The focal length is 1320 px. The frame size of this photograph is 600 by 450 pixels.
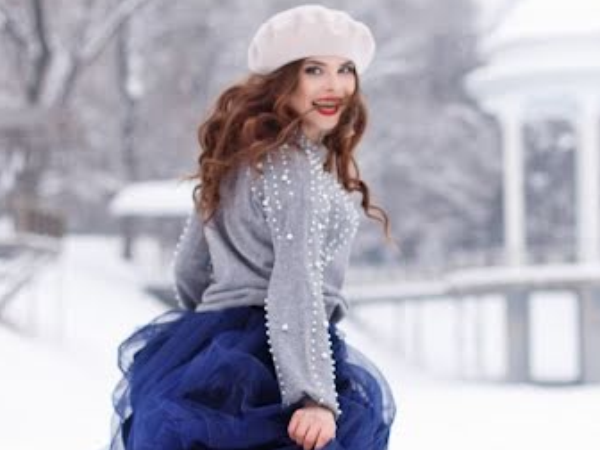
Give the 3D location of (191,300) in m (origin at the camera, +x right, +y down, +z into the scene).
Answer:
(-0.29, 0.20, 3.53)

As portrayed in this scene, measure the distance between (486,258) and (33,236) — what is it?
11168mm

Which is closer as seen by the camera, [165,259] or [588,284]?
[588,284]

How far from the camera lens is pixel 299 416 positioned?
3.04 m

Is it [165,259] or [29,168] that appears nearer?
[29,168]

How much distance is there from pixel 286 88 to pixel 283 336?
69 cm

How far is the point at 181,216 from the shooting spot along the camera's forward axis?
30.8 meters

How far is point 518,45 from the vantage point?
27465mm

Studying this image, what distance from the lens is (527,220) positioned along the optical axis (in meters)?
45.0

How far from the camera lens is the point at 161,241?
3263 cm

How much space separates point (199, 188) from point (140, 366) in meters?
0.47

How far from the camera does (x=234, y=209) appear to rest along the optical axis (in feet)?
10.9

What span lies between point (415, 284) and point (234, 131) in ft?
96.5

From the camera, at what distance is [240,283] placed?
3.30 m

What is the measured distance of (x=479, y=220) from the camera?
141 feet

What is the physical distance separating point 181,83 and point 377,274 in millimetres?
8434

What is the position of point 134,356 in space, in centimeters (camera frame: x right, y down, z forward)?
(-42, 34, 338)

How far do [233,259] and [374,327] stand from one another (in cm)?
3370

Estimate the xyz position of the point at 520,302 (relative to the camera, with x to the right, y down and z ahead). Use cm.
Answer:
(484, 171, 2870)

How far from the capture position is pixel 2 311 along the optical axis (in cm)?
2288
